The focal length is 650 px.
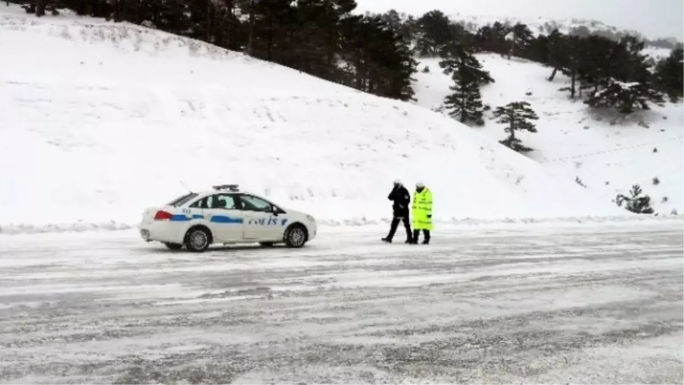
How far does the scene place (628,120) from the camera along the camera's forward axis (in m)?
58.9

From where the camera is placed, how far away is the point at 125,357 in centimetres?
602

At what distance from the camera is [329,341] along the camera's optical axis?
22.3 feet

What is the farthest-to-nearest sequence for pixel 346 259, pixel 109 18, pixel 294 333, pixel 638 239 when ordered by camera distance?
pixel 109 18 > pixel 638 239 > pixel 346 259 > pixel 294 333

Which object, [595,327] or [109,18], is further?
[109,18]

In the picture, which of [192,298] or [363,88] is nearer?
[192,298]

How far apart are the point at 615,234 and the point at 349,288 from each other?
1421 centimetres

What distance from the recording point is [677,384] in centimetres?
555

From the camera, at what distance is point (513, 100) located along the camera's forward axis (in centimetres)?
6525

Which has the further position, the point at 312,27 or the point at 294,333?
the point at 312,27

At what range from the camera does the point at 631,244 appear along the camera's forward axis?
58.5 ft

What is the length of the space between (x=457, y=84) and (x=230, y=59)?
26.1m

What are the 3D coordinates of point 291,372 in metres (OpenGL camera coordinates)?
(-0.44, -1.57, -5.69)

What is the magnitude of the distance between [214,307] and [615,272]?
787cm

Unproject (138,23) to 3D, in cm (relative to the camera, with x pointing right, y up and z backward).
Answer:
(-1430, 1184, -4566)

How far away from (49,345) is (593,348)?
17.9 ft

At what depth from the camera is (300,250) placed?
15211mm

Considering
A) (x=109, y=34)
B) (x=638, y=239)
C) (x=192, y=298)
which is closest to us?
(x=192, y=298)

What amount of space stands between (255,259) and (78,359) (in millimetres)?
7368

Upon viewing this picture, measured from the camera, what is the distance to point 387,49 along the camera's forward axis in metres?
49.2

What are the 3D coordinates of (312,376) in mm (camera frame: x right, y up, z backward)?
(-252, -1578, -5578)

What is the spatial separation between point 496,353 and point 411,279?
4.57 m

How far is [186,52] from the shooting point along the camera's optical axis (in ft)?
120
